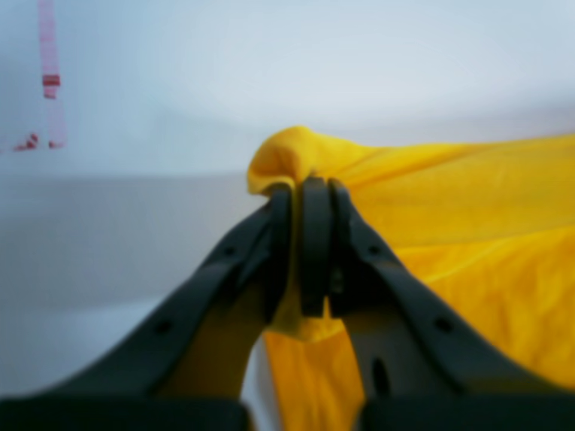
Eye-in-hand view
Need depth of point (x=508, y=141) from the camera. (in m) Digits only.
0.178

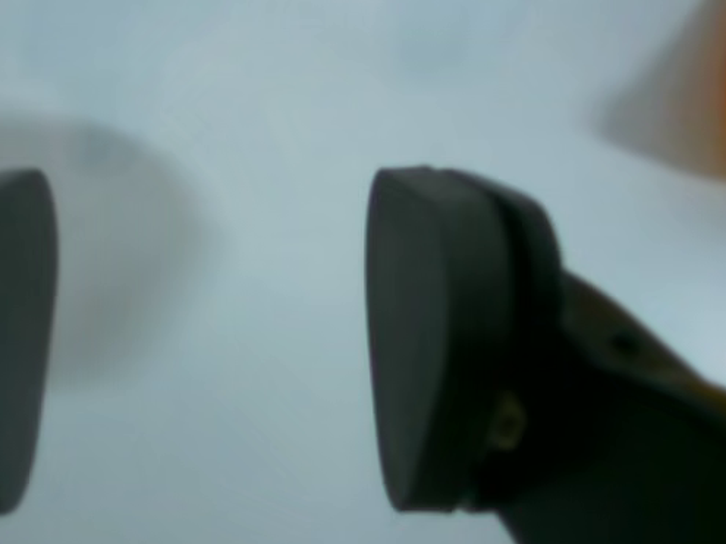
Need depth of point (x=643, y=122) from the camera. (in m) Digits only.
0.165

